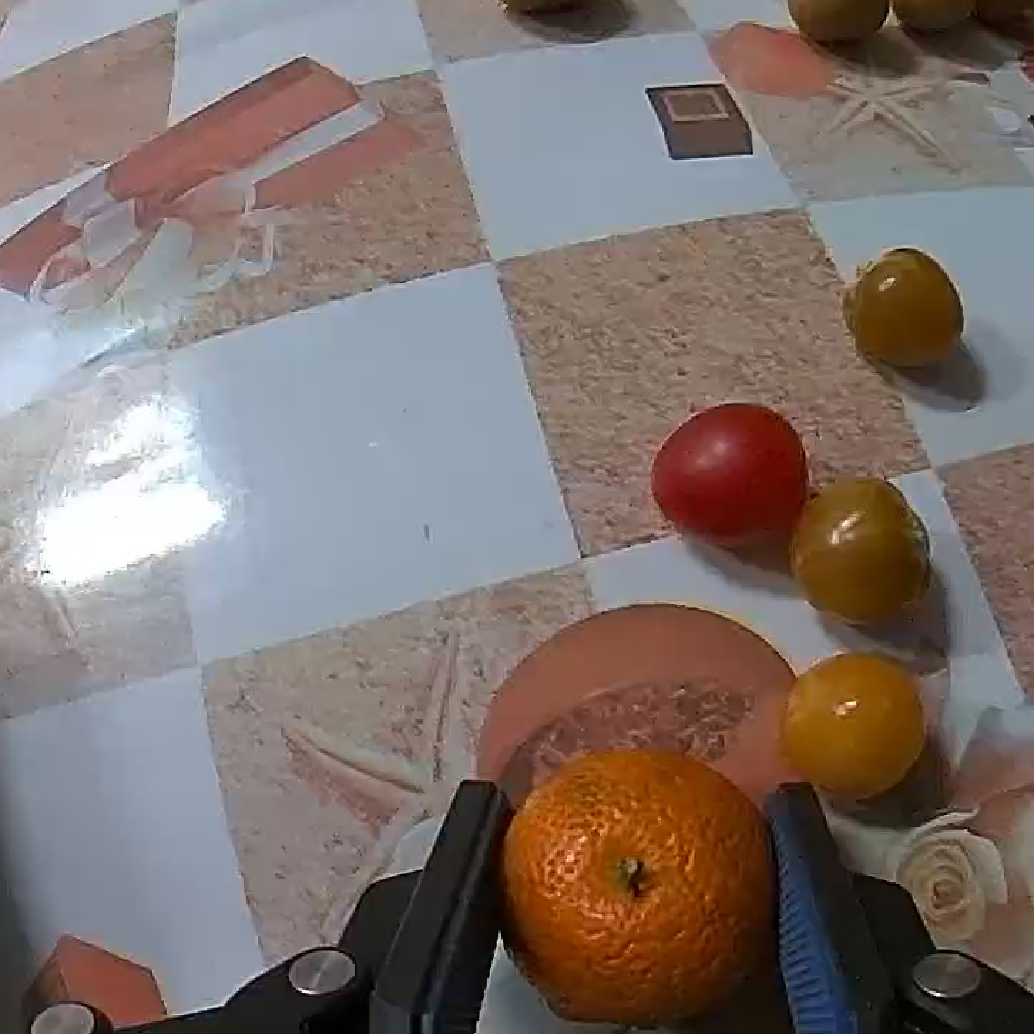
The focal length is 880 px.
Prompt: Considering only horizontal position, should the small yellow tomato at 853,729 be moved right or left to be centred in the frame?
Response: left

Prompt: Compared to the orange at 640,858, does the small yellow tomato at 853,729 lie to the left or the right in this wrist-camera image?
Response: right

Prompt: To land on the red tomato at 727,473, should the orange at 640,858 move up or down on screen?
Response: up

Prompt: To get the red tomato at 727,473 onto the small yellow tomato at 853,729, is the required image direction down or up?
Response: down

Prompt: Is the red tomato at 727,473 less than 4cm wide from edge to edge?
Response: Yes.

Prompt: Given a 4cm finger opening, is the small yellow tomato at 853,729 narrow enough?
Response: Yes.

